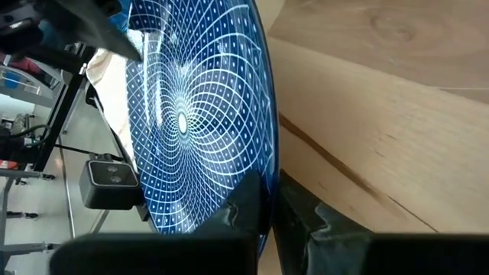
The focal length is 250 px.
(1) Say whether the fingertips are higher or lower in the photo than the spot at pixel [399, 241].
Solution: higher
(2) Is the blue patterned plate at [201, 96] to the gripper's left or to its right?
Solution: left
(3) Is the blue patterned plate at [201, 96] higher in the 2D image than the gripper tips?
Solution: yes
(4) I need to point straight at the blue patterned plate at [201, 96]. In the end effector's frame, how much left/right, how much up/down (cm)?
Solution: left: 3.9 cm and up: 2.2 cm
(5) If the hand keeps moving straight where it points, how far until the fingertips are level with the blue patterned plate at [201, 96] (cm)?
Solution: ~6.9 cm
